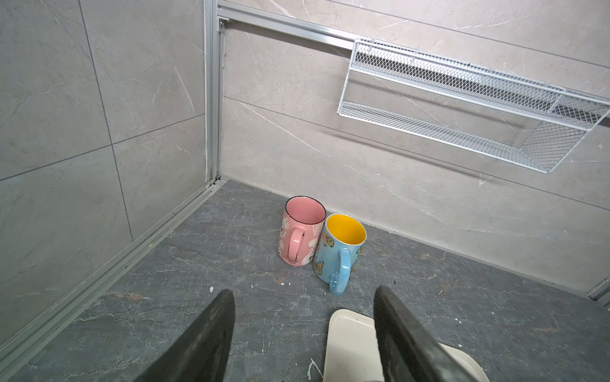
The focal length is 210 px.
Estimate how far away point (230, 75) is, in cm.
58.5
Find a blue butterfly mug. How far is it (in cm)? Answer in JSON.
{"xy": [344, 232], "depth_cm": 46.0}
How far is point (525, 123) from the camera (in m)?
0.490
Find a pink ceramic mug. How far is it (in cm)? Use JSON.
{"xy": [303, 210], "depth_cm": 47.4}
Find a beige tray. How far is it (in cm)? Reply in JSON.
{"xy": [352, 362], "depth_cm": 33.3}
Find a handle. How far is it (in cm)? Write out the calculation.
Position in the image: (340, 277)
Opposite edges: (333, 294), (349, 250)
Apparent size = √((349 - 333)² + (294 - 250)²) = 47 px
Actual size ≈ 7.9 cm
Depth = focal length · actual size / apparent size = 210 · 7.9 / 47 = 35.3 cm
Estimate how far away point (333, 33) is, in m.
0.470
